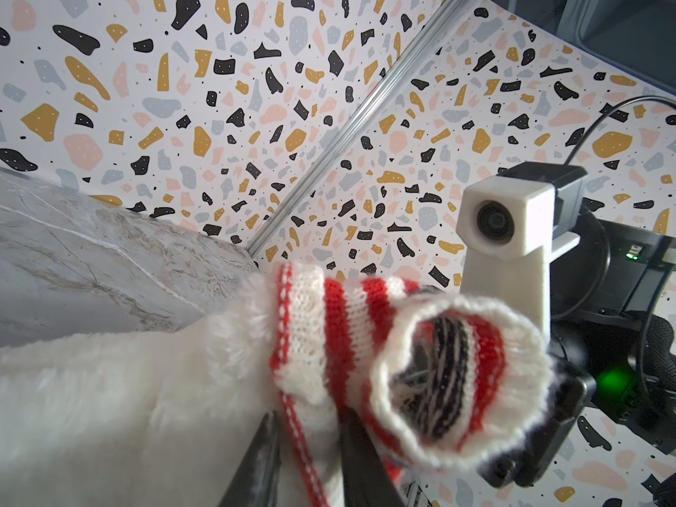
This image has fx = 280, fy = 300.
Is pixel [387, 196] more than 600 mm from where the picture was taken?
Yes

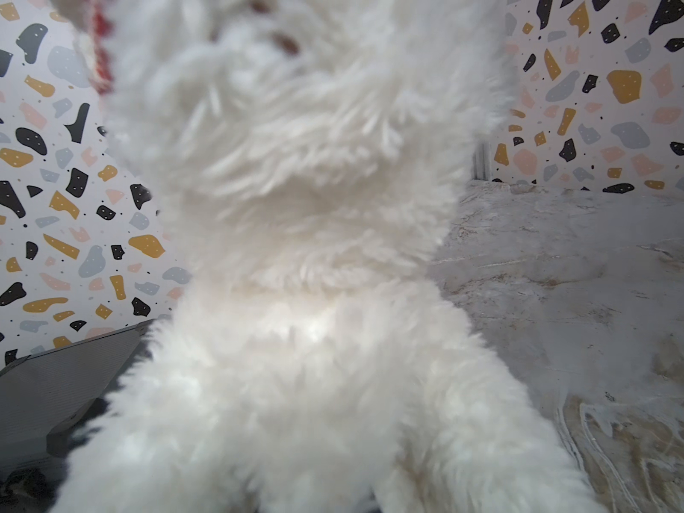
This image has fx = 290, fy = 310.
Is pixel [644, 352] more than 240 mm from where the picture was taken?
Yes

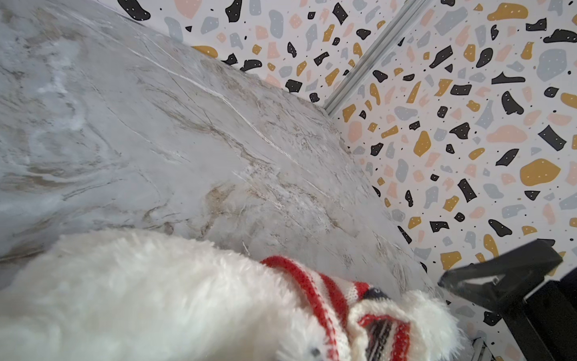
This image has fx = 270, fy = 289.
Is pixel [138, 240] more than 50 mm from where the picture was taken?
Yes

